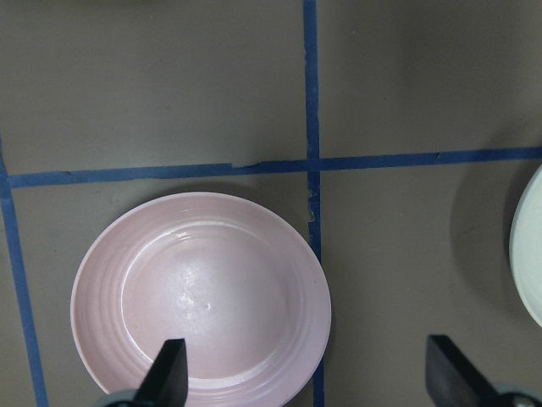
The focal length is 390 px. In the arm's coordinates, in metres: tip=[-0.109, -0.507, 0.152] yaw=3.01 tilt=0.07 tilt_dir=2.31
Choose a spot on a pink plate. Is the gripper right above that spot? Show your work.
Pink plate: pixel (206, 269)
Spot straight below the gripper: (278, 243)
Error right in the picture ≈ -0.061 m
Error up in the picture ≈ -0.020 m
Picture right, in the arm's axes = (cos(yaw), sin(yaw)) = (cos(3.01), sin(3.01)) = (-0.991, 0.131)
Picture up, in the arm's axes = (-sin(yaw), cos(yaw)) = (-0.131, -0.991)
Move = error right × picture right + error up × picture up = -0.061 × (-0.991, 0.131) + (-0.020) × (-0.131, -0.991) = (0.063, 0.012) m
Goal = tip + move = (-0.109, -0.507) + (0.063, 0.012) = (-0.046, -0.495) m
Distance to move = √(0.063² + 0.012²) = 0.064 m
Lined up (within 0.02 m)? 0.064 ≥ 0.02, so no
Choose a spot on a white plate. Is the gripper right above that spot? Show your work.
White plate: pixel (526, 235)
Spot straight below the gripper: (278, 243)
Error right in the picture ≈ 0.204 m
Error up in the picture ≈ 0.003 m
Picture right, in the arm's axes = (cos(yaw), sin(yaw)) = (cos(3.01), sin(3.01)) = (-0.991, 0.131)
Picture up, in the arm's axes = (-sin(yaw), cos(yaw)) = (-0.131, -0.991)
Move = error right × picture right + error up × picture up = 0.204 × (-0.991, 0.131) + 0.003 × (-0.131, -0.991) = (-0.203, 0.024) m
Goal = tip + move = (-0.109, -0.507) + (-0.203, 0.024) = (-0.312, -0.483) m
Distance to move = √((-0.203)² + 0.024²) = 0.204 m
Lined up (within 0.02 m)? 0.204 ≥ 0.02, so no
